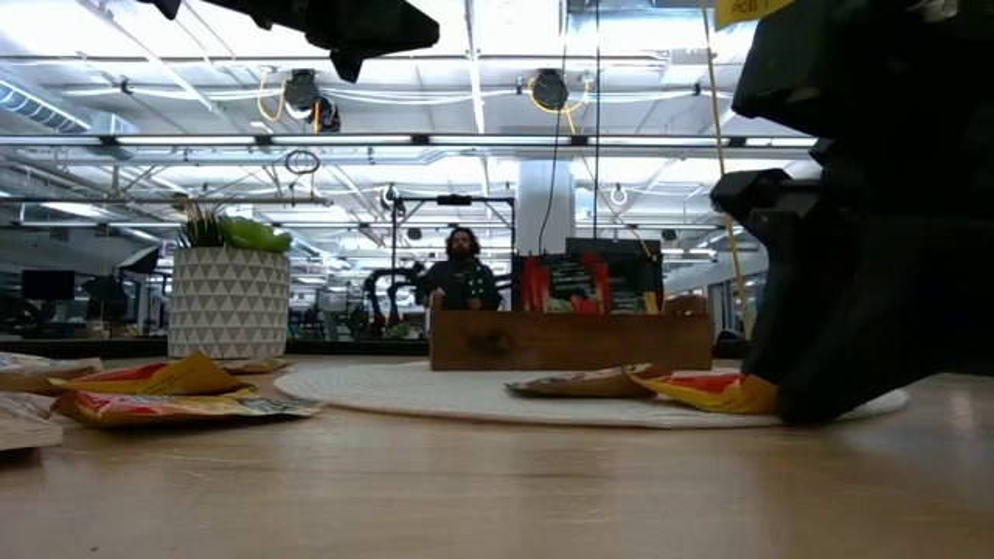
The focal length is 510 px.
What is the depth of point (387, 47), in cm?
40.1
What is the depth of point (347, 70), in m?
0.446
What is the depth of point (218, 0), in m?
0.381
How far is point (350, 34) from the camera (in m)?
0.378
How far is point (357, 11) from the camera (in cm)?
36.7
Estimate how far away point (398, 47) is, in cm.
40.2
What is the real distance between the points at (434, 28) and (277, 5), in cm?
11.5
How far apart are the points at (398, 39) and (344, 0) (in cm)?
5.6
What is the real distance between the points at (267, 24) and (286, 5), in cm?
4.2
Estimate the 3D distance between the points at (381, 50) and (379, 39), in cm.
0.8
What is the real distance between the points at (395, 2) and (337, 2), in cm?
4.5
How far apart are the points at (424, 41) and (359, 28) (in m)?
0.052
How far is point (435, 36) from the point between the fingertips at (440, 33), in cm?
0.9
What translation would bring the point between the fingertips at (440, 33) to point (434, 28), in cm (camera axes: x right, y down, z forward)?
-0.4, 0.1, -0.9
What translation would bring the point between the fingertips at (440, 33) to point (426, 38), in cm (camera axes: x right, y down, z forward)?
-1.0, 0.6, -0.5
